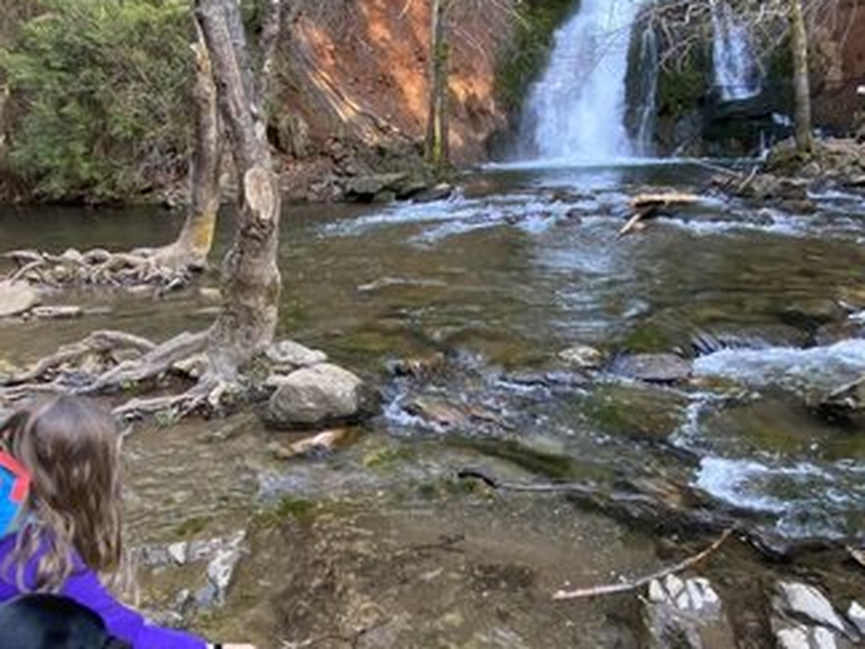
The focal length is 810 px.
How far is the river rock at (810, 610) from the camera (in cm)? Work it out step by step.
Endpoints: (774, 600), (847, 626)
Real span ≈ 32.4 cm
Apparent span = √((847 − 774)² + (626 − 600)²) = 77 px
Depth = focal length × real span / apparent span = 810 × 32.4 / 77 = 340.8 cm
